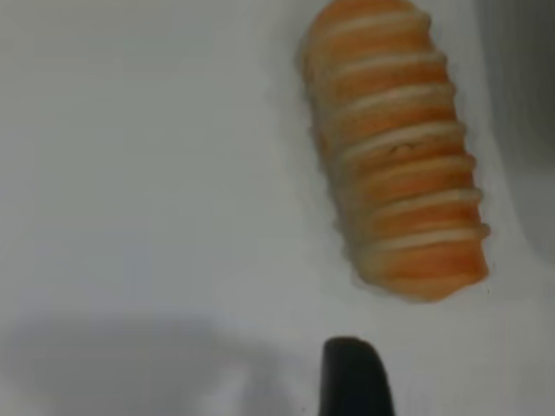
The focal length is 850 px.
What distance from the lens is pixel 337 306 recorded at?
366 mm

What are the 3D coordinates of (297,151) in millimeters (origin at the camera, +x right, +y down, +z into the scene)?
(9, -25, 382)

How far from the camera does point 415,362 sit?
36.4 centimetres

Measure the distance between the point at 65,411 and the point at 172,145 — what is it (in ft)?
0.40

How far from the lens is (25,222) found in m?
0.36

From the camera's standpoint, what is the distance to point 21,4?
0.38m

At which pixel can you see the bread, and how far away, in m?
[394, 141], 0.346 m

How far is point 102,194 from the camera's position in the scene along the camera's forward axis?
36.5 cm

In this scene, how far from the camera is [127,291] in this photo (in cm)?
35.6

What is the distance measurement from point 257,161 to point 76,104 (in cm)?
8.4

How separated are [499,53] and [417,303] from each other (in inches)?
4.92

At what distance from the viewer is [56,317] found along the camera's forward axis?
0.35m

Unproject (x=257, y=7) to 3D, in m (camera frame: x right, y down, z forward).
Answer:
(-0.009, -0.093, 0.396)

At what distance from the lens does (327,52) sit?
362 mm

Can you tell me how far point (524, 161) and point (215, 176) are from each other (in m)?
0.14
